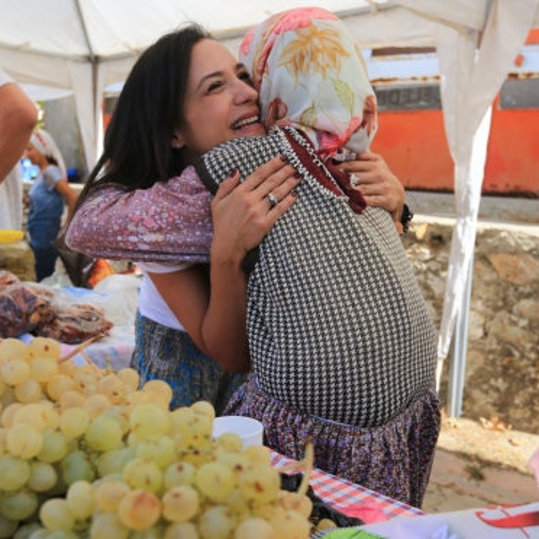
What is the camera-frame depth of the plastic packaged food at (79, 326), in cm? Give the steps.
Edge pixels: (38, 328), (111, 328)
True size parallel to the image plane ≈ 26.1 cm
Size in the image = 111 − 38 = 73 px
Focal length ≈ 610 px
Depth = focal length × true size ÷ size in the image = 610 × 26.1 ÷ 73 = 218.1 cm
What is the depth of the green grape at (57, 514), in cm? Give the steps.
Edge pixels: (39, 517), (74, 517)
True size parallel to the image plane ≈ 2.6 cm
Size in the image = 74 − 39 = 35 px
Depth = focal length × true size ÷ size in the image = 610 × 2.6 ÷ 35 = 45.3 cm
